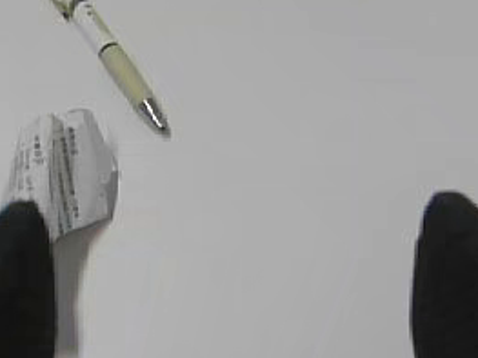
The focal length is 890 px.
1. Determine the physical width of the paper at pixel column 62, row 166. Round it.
about 5 cm
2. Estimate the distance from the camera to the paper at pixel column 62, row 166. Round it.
about 36 cm
